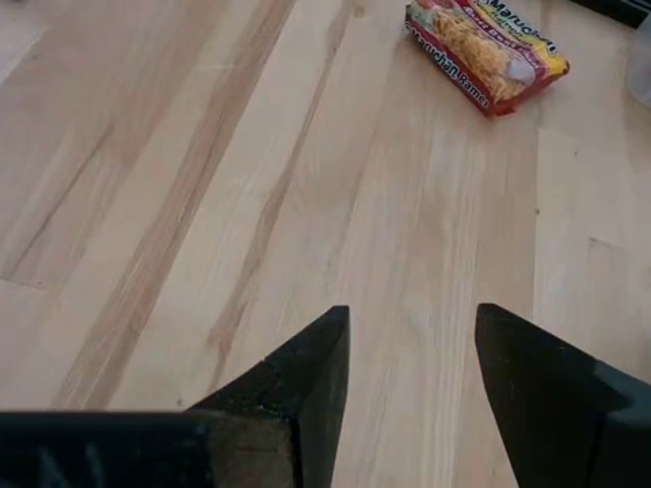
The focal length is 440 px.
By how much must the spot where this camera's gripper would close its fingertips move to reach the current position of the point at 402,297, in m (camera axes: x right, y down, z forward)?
(0.028, 0.015, 0.170)

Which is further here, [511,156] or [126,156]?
[511,156]

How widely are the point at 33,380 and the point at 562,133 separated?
0.41 meters

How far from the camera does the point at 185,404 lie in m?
0.23

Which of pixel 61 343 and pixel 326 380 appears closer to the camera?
pixel 326 380

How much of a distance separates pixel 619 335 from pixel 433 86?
24.2cm

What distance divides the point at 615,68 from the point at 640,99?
4.3 centimetres

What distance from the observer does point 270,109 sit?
1.053ft

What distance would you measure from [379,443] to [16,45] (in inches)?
13.23

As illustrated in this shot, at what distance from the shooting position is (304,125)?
0.32 metres

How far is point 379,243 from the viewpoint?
0.29m

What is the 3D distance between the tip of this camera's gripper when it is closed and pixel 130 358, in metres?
0.18

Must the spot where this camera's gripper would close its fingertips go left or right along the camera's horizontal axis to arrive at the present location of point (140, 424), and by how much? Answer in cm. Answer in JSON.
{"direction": "left", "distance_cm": 3.6}

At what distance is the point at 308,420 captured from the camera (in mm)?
64

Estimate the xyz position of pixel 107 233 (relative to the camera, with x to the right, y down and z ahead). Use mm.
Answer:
(-122, -6, 262)

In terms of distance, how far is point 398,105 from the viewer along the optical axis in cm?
34.6

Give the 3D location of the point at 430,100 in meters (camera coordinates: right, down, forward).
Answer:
(0.087, -0.118, 0.355)

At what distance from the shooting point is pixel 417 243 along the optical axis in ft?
0.97

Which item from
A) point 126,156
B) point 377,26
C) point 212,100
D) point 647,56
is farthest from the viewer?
point 647,56

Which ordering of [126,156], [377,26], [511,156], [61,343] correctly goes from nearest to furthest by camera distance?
[61,343] → [126,156] → [511,156] → [377,26]

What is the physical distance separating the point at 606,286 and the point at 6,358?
375 millimetres

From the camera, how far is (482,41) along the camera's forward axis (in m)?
0.34

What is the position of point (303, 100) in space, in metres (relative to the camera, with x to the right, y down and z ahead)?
(-0.016, -0.106, 0.330)

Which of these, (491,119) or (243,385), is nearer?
(243,385)

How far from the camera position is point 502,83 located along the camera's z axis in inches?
13.19

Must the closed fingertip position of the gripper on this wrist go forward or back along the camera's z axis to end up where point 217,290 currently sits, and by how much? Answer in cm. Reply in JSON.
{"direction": "forward", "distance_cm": 15.1}

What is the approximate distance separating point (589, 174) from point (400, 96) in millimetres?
175
